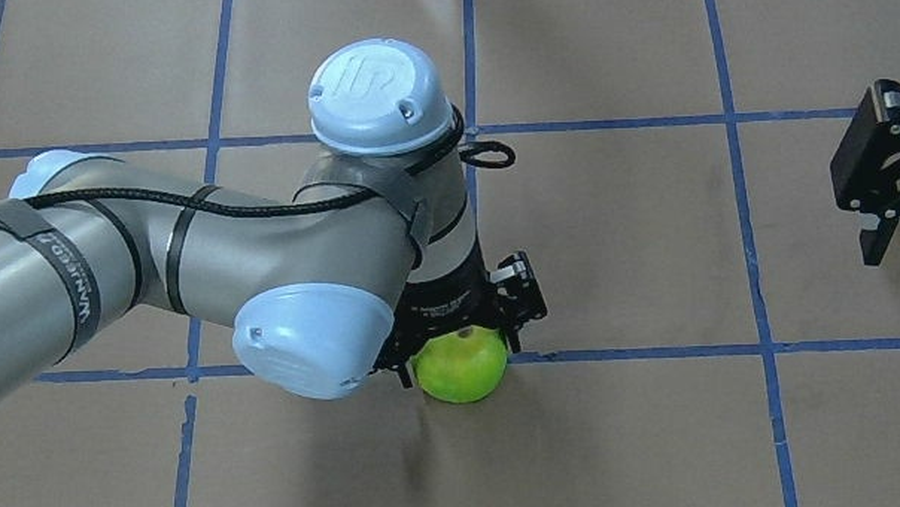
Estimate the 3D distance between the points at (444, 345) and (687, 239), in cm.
25.8
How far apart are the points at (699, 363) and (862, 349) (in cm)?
13.5
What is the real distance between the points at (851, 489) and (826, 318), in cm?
15.0
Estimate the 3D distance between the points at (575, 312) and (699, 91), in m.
0.27
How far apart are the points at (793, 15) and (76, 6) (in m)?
0.73
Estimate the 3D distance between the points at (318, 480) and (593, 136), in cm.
41.4
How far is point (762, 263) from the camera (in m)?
0.91
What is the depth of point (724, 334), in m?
0.88
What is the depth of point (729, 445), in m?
0.84
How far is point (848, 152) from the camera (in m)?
0.48
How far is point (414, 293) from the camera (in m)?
0.69
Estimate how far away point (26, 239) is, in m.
0.49
